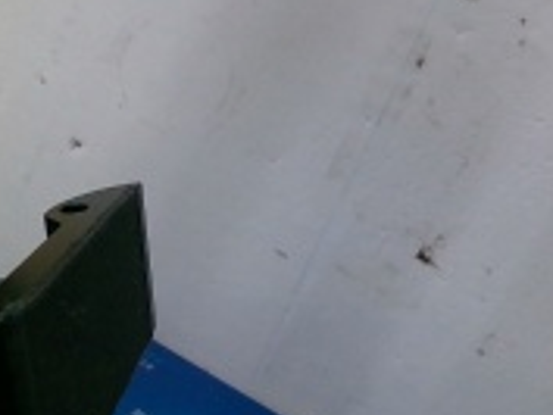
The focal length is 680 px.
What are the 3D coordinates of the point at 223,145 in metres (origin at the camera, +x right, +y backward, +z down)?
(-0.021, -0.282, -0.026)

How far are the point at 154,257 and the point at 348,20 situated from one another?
12.6 centimetres

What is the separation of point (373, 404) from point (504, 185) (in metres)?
0.10

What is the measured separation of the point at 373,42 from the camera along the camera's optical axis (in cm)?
26.6

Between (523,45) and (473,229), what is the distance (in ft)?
0.24

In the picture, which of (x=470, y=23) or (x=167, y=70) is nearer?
(x=470, y=23)

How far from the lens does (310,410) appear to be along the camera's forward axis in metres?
0.27

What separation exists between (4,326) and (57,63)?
0.25 metres

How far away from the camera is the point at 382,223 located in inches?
10.45

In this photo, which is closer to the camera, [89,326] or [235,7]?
[89,326]

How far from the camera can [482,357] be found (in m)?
0.26

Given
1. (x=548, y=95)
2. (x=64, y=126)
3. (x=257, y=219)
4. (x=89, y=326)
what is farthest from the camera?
(x=64, y=126)

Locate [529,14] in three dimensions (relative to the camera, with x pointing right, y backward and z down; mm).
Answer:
(97, -250, -74)

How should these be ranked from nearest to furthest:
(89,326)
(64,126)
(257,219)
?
(89,326) → (257,219) → (64,126)

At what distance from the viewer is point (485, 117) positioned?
25.5cm

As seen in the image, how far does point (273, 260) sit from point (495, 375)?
9.8 cm

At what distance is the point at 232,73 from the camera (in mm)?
281

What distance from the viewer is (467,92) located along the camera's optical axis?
25.7cm

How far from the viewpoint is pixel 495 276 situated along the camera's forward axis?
0.25m

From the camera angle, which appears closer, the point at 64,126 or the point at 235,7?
the point at 235,7

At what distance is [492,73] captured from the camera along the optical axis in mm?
254

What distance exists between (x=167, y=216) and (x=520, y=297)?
0.15 metres

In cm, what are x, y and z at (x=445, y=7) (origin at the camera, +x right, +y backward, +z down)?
(6.6, -25.9, -7.8)
